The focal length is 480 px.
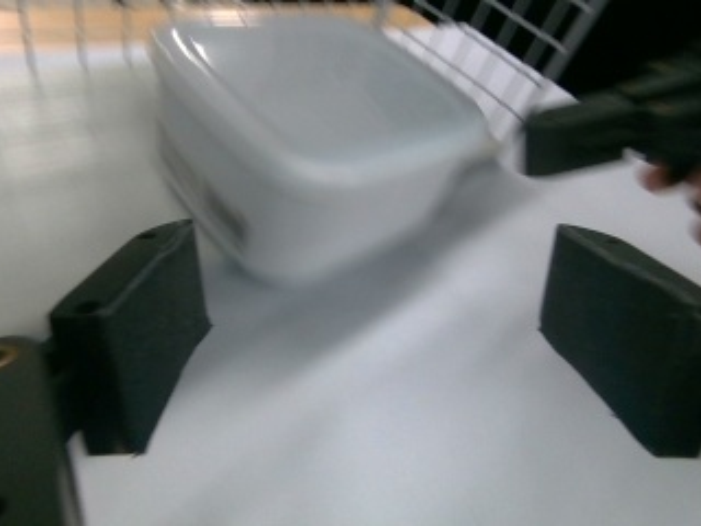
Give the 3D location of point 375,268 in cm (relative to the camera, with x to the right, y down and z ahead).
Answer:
(1.3, 0.3, 24.3)

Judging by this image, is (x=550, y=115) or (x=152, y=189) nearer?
(x=550, y=115)

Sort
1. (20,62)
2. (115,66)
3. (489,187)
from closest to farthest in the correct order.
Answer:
(20,62) → (115,66) → (489,187)

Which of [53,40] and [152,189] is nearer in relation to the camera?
[152,189]

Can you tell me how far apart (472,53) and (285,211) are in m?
0.446

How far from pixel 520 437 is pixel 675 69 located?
15.9 cm

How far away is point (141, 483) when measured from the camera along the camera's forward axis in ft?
0.476

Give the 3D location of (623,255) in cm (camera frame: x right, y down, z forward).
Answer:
(5.0, -0.1, 8.8)

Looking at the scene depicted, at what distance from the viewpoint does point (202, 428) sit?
0.533ft

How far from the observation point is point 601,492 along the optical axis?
195 millimetres

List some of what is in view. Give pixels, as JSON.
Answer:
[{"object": "container", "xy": [316, 132]}]

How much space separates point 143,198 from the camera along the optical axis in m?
0.205

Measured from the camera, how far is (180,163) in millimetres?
197

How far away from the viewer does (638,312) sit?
81 mm

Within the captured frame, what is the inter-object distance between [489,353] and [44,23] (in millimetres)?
324

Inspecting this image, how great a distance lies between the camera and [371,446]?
17.8cm

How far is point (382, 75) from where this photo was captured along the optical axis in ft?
0.724

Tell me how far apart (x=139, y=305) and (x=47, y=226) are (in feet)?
0.446
